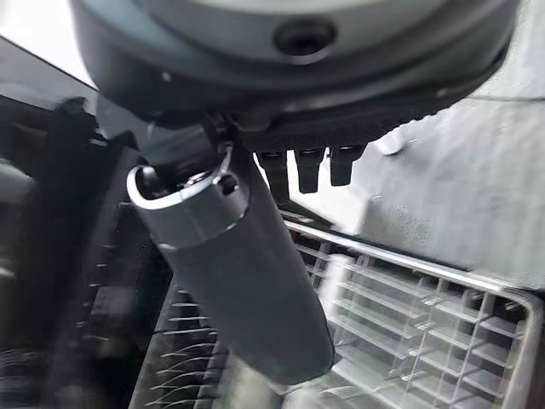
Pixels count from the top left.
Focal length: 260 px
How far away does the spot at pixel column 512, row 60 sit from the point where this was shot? Around 598 millimetres.
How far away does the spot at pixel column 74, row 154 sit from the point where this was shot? Around 199 millimetres.
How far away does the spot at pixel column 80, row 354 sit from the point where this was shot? Around 233 millimetres.
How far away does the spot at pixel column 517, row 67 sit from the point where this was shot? Around 587 millimetres.
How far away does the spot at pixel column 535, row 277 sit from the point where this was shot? Around 475 millimetres.
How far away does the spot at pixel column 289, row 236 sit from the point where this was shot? Around 74 millimetres.
